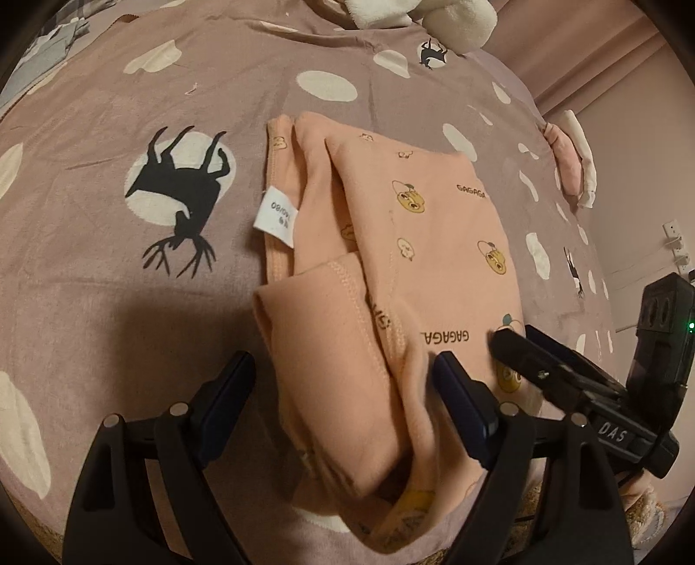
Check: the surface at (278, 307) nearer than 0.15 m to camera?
yep
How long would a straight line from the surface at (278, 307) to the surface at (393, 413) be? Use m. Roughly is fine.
0.06
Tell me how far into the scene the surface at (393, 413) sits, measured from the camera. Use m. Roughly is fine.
0.09
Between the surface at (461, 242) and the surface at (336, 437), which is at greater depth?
surface at (461, 242)
